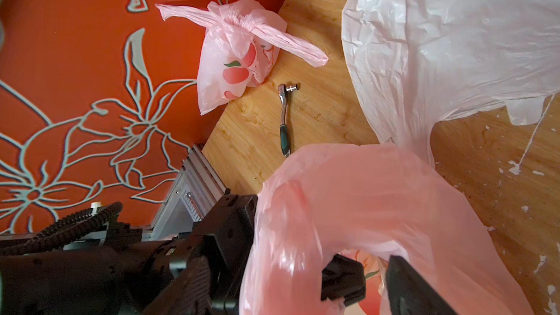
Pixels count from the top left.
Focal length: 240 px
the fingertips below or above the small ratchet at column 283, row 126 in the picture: below
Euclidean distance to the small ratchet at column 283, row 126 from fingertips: 16.3 in
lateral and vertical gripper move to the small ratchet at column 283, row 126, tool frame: 1.4 in left, then 4.8 in down
